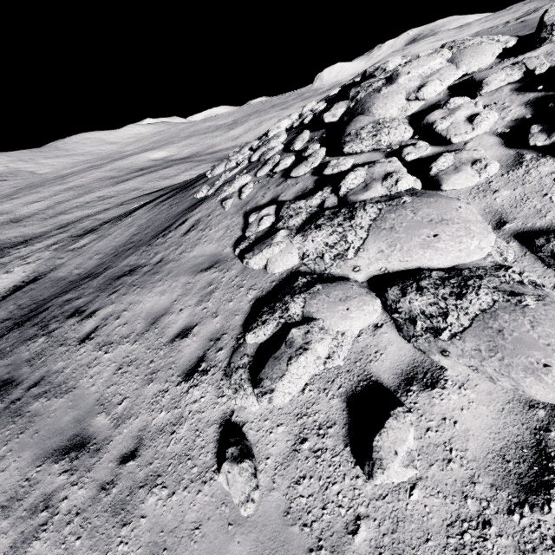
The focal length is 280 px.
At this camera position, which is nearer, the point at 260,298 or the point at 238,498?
the point at 238,498

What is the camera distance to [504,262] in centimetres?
330

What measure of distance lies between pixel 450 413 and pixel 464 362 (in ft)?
1.69

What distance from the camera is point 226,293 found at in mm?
5617

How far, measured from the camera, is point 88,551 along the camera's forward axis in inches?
126

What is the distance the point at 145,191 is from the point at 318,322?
79.7m

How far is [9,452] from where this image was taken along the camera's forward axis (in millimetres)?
4832

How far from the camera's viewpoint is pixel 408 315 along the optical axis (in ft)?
11.0

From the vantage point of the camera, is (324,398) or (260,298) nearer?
(324,398)

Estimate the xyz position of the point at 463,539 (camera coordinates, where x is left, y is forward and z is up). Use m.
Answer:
(-1.43, 2.14, -2.02)

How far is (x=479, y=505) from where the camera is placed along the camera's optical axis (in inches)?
87.4

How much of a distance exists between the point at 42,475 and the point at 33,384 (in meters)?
2.92

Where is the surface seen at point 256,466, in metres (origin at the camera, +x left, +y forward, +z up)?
(0.24, 3.16, -2.15)

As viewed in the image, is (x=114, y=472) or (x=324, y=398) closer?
(x=324, y=398)

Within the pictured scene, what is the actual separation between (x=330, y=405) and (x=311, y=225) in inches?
119

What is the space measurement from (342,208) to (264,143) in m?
8.43

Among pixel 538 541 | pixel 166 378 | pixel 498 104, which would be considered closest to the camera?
pixel 538 541

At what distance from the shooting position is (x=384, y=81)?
746 centimetres

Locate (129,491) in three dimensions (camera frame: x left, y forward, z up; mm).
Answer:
(1894, 3555, -2738)

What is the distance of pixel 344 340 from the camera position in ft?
11.7

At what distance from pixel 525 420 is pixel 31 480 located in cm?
647

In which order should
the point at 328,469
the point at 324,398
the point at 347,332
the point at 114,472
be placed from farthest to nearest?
the point at 114,472 > the point at 347,332 > the point at 324,398 > the point at 328,469

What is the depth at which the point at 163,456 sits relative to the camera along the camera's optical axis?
147 inches
